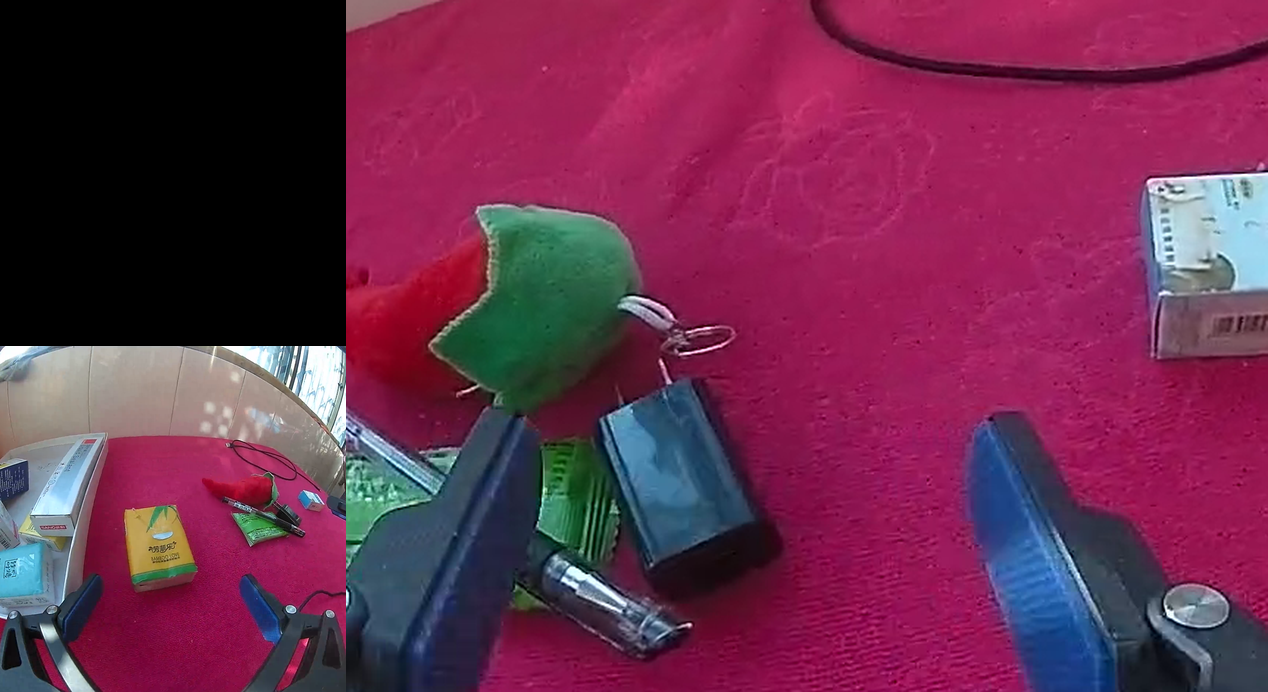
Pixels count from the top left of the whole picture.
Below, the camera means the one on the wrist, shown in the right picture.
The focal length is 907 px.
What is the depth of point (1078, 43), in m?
0.286
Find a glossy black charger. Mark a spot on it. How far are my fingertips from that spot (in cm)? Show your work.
Where the fingertips would meet: at (759, 459), depth ≈ 12.9 cm
Glossy black charger: at (686, 479), depth ≈ 18.4 cm
Forward = object depth - fingertip depth = 18.4 - 12.9 = 5.5 cm
Right of the fingertips ≈ -1.5 cm
Down from the fingertips ≈ 2.0 cm
Distance = √(forward² + right² + down²) = √(5.5² + (-1.5)² + 2.0²) = 6.0 cm
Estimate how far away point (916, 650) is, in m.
0.163
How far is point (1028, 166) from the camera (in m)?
0.253
